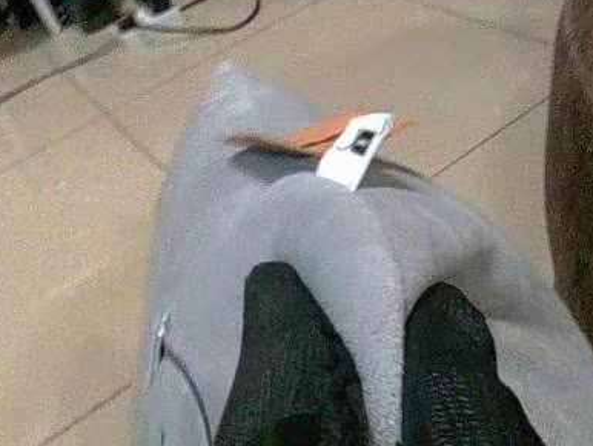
Of the pair the spot at (254, 3) and the spot at (343, 246), the one farther out is the spot at (254, 3).
The estimated depth of the spot at (186, 416) from the camera is 137 millimeters.
The distance from the camera to the grey pillow seen at (324, 282) is 77 millimeters.
